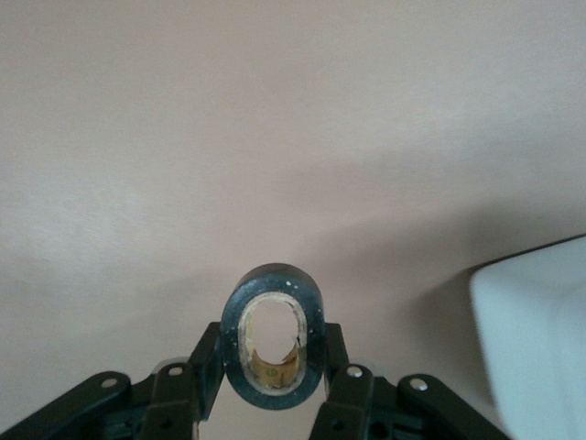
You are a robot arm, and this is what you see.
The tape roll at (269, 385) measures forty-one millimetres across.
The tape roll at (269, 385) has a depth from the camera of one hundred forty-two millimetres.
